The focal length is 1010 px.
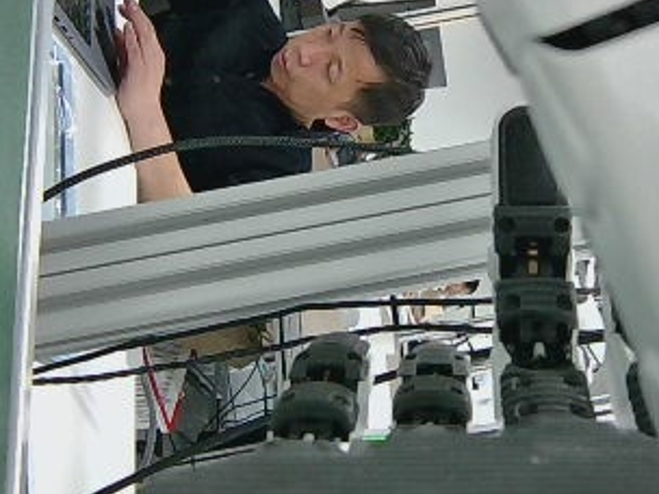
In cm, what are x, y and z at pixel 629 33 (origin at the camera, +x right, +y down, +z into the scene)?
(2.4, -1.7, 7.7)

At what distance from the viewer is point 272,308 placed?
0.475 meters

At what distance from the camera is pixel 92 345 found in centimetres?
48.6

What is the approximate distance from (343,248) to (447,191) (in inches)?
2.19

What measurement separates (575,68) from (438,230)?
1.278 feet

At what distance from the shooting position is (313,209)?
477mm

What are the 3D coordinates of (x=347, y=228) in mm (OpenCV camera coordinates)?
(9, -9, 471)

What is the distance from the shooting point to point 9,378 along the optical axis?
0.327m

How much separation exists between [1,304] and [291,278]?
0.166 m

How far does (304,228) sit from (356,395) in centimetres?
27.4

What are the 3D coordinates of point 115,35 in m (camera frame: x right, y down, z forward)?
(-0.272, -0.271, 1.302)

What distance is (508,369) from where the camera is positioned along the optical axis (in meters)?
0.197

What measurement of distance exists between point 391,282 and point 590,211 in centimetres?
39.0

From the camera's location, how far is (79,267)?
0.487m

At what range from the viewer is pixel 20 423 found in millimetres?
331

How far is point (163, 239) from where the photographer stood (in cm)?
48.4

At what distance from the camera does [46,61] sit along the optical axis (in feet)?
1.302
